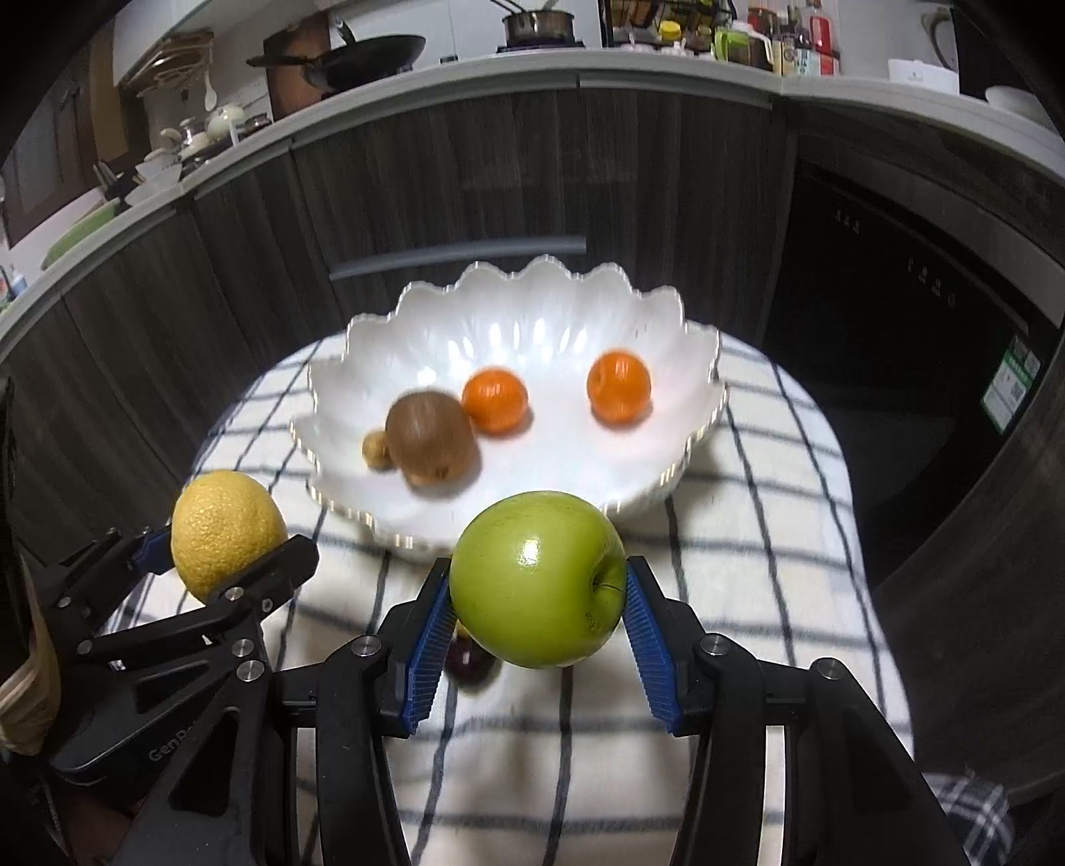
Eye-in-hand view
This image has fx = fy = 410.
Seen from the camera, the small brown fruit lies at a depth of 26 cm.
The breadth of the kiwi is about 5 cm.
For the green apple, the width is 4 cm.
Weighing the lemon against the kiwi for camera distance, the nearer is the lemon.
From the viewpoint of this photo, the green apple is 9 cm away.
